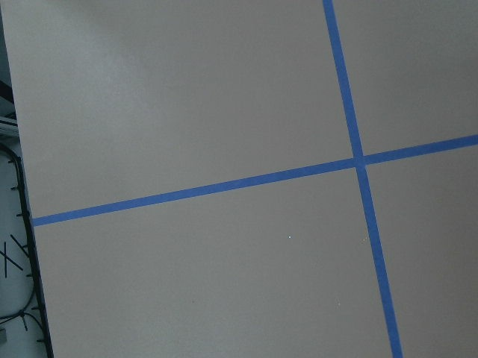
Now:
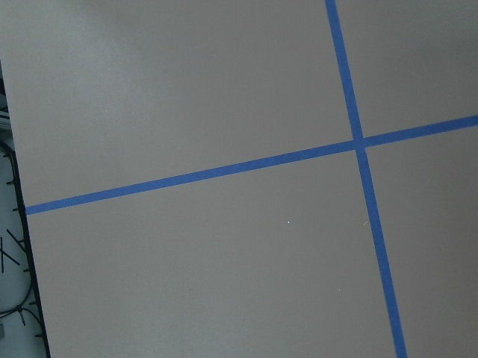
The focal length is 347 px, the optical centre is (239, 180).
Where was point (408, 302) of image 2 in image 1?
[406, 317]
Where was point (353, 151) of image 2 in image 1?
[354, 169]
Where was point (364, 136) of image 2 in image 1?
[364, 154]
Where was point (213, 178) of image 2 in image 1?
[217, 193]
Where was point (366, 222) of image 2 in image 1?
[365, 238]
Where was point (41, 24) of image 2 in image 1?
[50, 41]
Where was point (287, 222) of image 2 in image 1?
[289, 237]
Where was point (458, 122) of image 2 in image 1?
[456, 142]
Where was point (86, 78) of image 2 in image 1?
[93, 94]
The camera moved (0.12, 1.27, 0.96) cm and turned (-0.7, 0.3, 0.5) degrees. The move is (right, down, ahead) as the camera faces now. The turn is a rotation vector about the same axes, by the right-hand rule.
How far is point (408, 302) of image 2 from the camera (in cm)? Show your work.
Same point in image 1: (406, 317)
Lens distortion: small
With the camera's turn undone = (406, 317) rotated by (0.7, -0.3, -0.5) degrees = (404, 310)
Shift in y = 310 − 302 = 8 px, too small to triangulate
Estimated depth ≈ 35.5 cm
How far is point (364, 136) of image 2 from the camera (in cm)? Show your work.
Same point in image 1: (364, 154)
Lens distortion: small
With the camera's turn undone = (364, 154) rotated by (0.7, -0.3, -0.5) degrees = (362, 149)
Shift in y = 149 − 136 = 13 px
Pixels from centre = 149 − 180 = -31 px
Depth = (focal length × move down − pixels from centre × move ahead) ÷ shift = (347 × 1.27 − (-31) × 0.96) ÷ 13 = (440.69 − (-29.76)) ÷ 13 = 470.45 ÷ 13 = 36.2 cm
